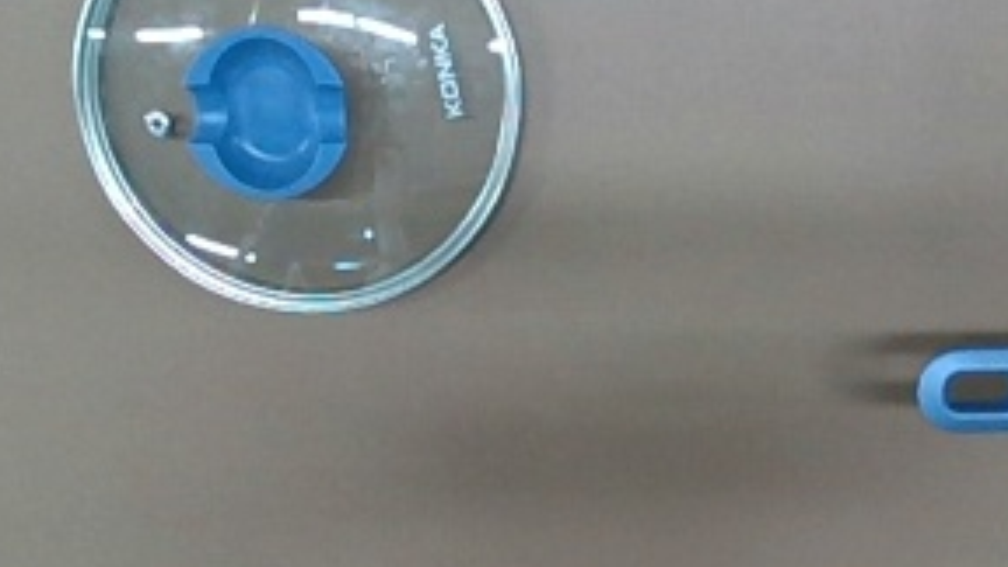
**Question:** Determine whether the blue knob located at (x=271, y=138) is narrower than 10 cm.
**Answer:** yes

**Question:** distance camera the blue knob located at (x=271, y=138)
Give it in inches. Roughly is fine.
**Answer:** approx. 19 in

